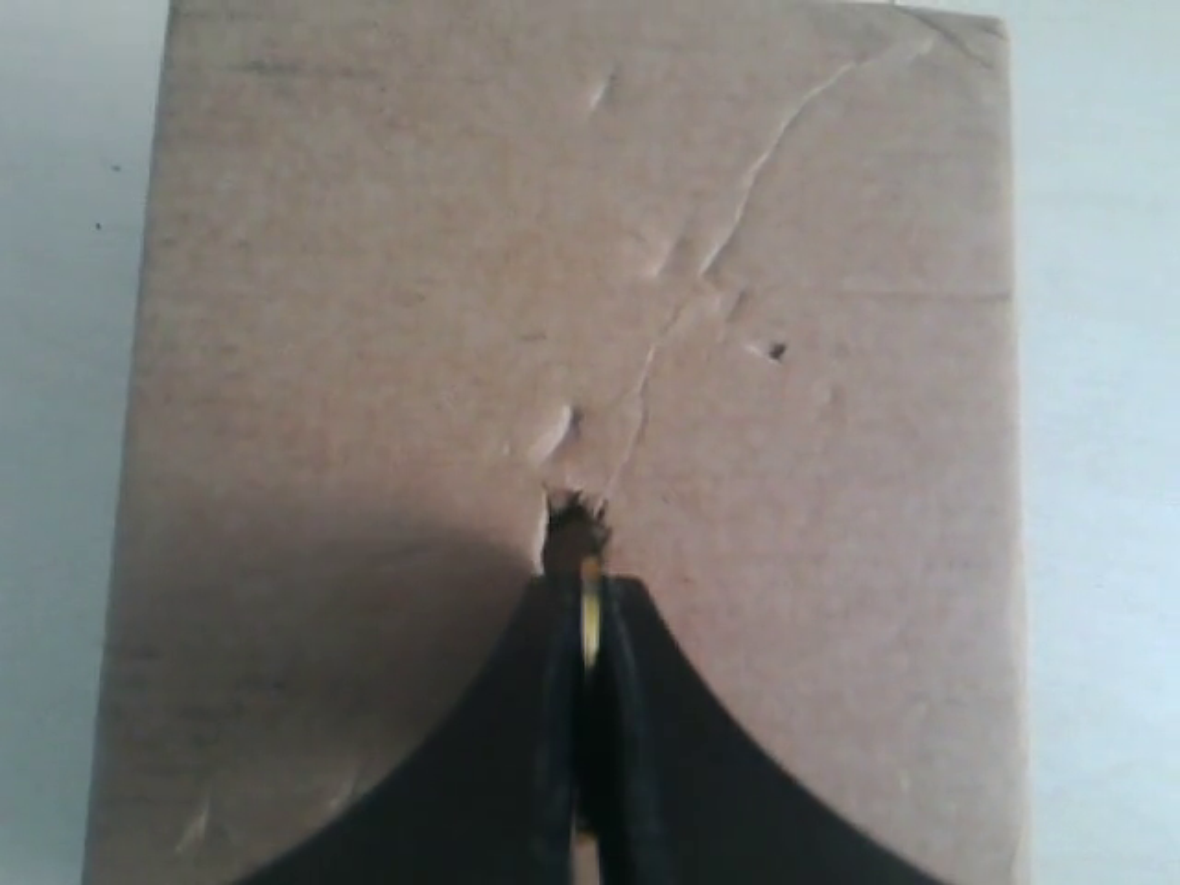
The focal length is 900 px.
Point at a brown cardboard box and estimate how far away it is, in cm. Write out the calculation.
Position in the image: (666, 259)
Edges: (128, 442), (1013, 442)
Span in pixels = 1013 − 128 = 885 px
Real span ≈ 13.0 cm
Distance = focal length × real span / span in pixels = 900 × 13.0 / 885 = 13.2 cm
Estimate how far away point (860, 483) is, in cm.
13.6
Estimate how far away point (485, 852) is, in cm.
6.1
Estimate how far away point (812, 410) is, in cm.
13.7
